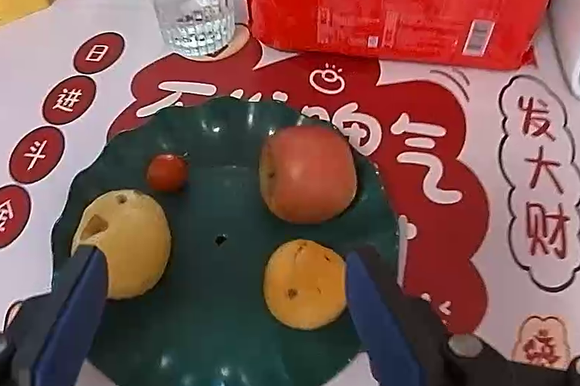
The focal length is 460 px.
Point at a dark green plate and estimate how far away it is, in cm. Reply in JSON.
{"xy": [201, 343], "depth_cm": 27.7}
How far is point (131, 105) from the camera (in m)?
0.42
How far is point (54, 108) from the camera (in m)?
0.43
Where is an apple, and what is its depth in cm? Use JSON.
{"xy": [306, 166], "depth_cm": 29.2}
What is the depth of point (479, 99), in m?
0.38
